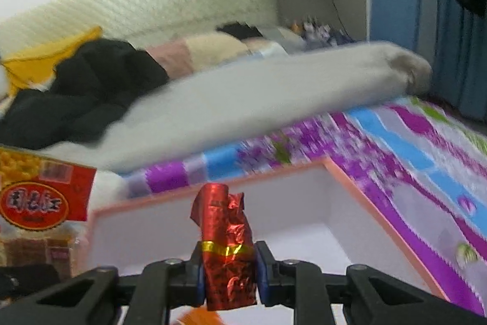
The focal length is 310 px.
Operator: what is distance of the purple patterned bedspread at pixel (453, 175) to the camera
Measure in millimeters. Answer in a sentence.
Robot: The purple patterned bedspread at pixel (453, 175) is at a depth of 508 millimeters.
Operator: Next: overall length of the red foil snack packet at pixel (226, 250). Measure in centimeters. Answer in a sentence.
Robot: Lengthwise, the red foil snack packet at pixel (226, 250) comes in at around 5.1 centimeters.
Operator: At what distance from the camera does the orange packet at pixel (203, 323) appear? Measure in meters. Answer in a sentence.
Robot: The z-distance from the camera to the orange packet at pixel (203, 323) is 0.322 meters.
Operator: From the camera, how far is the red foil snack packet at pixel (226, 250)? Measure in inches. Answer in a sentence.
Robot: From the lens, the red foil snack packet at pixel (226, 250) is about 4.6 inches away.
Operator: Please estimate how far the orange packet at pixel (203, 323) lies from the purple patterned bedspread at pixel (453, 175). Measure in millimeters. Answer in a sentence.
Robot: Between the orange packet at pixel (203, 323) and the purple patterned bedspread at pixel (453, 175), the distance is 543 millimeters.
